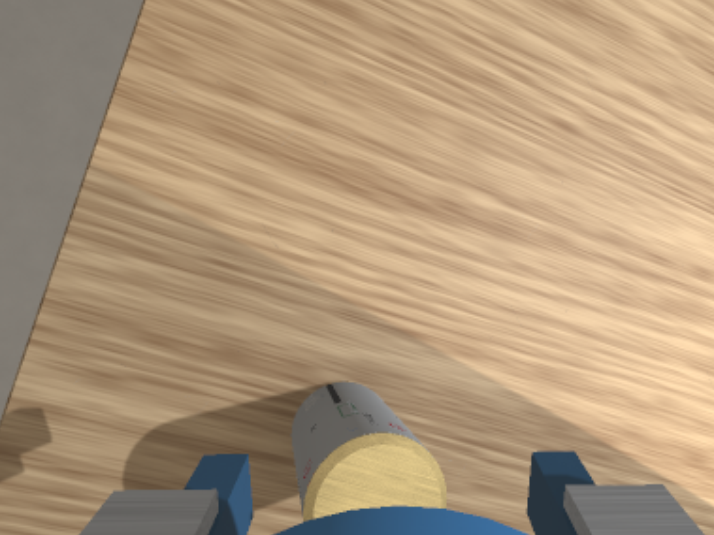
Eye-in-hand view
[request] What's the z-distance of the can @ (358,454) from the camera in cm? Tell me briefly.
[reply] About 22.2 cm.
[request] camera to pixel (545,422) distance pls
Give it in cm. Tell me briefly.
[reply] Roughly 36.9 cm from the viewpoint.
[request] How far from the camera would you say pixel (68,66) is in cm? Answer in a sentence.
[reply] It's 118.3 cm away.
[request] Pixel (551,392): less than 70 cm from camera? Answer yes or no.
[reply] yes
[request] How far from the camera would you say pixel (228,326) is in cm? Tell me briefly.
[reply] Approximately 33.3 cm.
